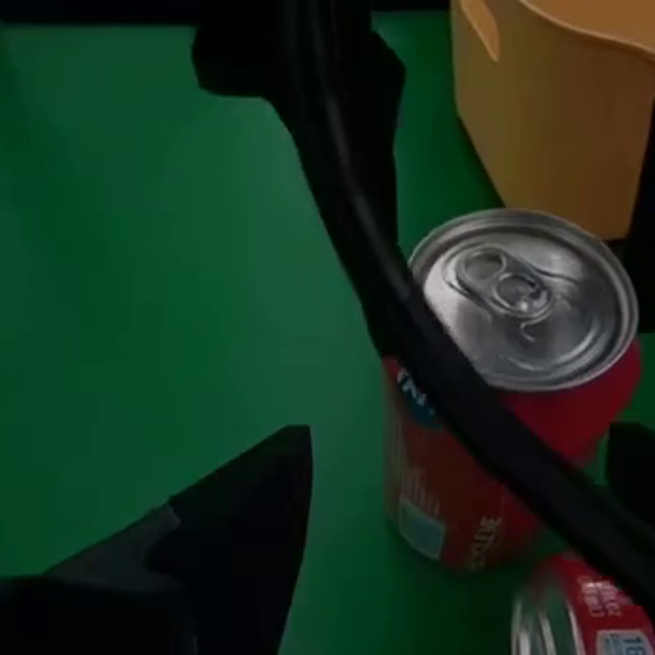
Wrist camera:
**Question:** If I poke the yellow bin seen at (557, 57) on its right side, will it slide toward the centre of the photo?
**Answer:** Yes

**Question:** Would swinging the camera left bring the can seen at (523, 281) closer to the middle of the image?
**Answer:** No

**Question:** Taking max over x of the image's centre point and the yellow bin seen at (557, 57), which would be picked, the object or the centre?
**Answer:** The object

